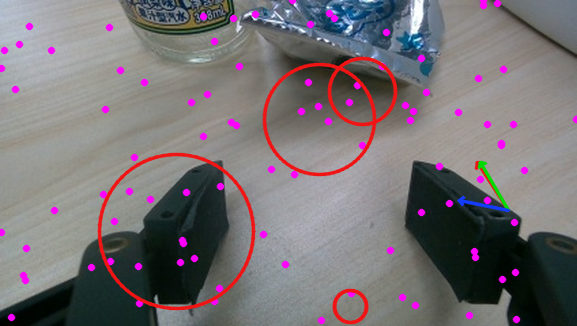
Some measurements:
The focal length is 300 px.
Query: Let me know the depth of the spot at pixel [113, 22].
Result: 16.4 cm
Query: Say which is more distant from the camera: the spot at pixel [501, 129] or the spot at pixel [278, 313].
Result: The spot at pixel [501, 129]
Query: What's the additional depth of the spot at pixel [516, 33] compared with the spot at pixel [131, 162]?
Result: 4.7 cm
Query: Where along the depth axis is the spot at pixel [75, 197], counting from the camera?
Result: 11.1 cm
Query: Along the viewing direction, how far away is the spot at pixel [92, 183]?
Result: 11.4 cm
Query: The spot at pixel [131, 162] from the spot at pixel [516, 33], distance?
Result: 21.2 cm
